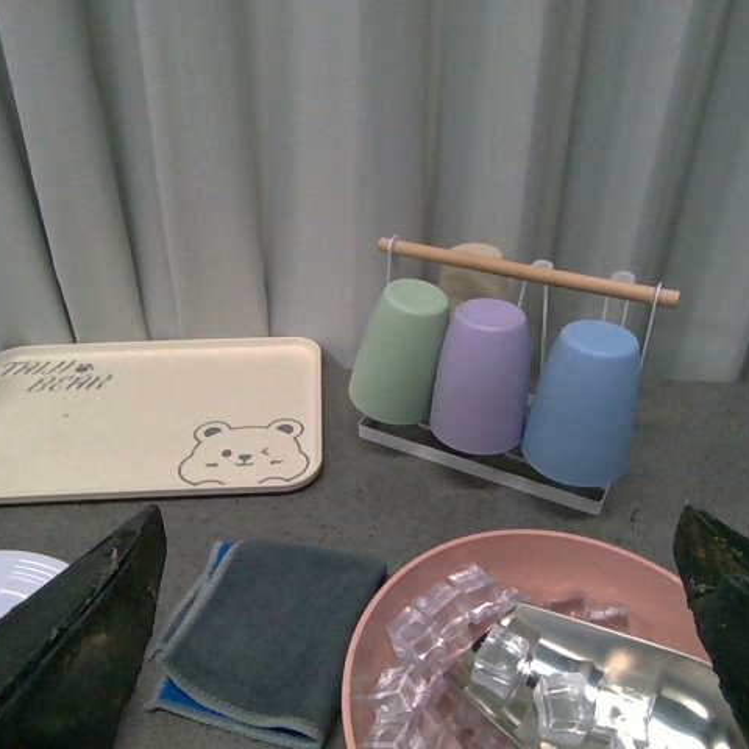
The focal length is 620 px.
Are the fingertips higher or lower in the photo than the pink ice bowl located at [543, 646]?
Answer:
Higher.
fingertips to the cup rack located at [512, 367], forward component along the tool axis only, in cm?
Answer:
Around 33.4 cm.
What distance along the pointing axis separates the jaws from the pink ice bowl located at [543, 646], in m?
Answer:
Around 0.126 m.
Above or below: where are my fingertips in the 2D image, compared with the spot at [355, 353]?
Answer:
Below.
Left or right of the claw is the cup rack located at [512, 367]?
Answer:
Right.
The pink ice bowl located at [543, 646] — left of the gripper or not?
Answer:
No.
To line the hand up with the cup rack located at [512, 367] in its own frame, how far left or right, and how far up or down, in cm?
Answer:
Right by 10.8 cm, down by 15.4 cm.
